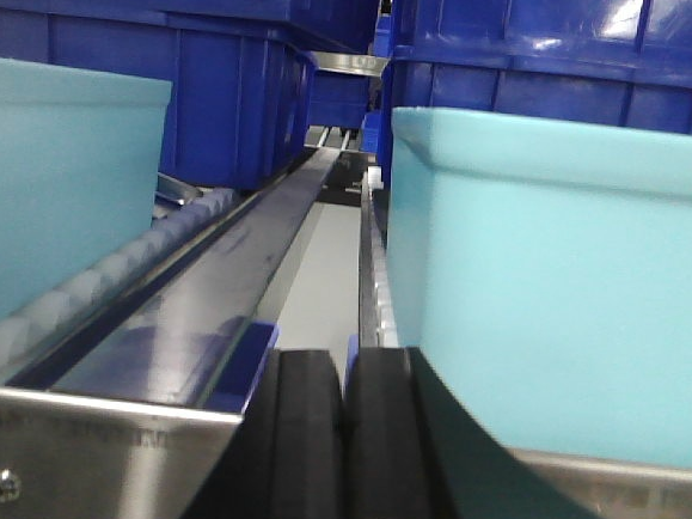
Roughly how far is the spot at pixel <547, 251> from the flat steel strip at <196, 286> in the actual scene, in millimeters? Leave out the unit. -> 198
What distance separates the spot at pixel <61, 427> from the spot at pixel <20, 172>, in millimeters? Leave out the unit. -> 126
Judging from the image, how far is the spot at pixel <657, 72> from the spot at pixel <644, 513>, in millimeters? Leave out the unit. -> 472
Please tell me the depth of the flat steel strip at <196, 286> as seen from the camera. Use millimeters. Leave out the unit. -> 324
